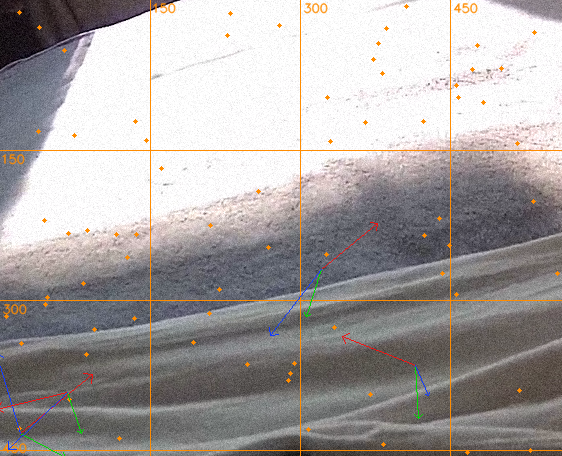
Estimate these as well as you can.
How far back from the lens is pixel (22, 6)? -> approx. 2162 mm
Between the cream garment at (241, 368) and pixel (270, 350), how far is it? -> approx. 12 mm
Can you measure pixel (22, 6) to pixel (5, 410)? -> approx. 2374 mm
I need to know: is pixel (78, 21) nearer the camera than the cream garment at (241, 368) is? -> no
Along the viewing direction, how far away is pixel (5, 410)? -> approx. 195 mm
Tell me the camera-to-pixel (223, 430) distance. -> approx. 182 mm
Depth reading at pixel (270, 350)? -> approx. 211 mm
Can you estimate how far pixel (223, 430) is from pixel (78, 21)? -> approx. 2462 mm
